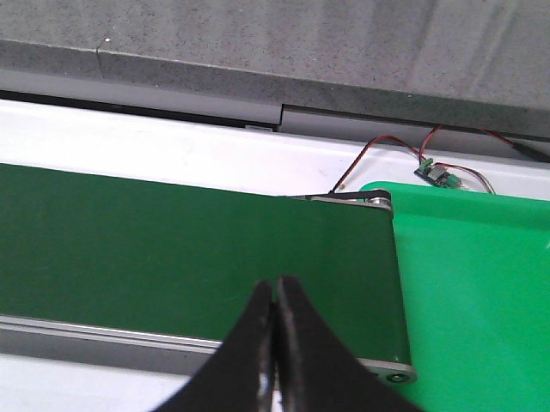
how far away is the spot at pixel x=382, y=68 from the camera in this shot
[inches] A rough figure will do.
Roughly 21 in from the viewpoint.
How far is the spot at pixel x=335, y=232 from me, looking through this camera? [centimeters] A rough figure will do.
37 cm or so.
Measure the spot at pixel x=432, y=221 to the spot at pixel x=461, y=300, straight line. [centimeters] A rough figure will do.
Roughly 10 cm.
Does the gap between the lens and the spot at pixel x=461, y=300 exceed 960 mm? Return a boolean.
False
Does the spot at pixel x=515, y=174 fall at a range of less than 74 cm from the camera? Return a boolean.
True
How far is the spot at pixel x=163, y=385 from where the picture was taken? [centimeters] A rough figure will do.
34 cm or so.
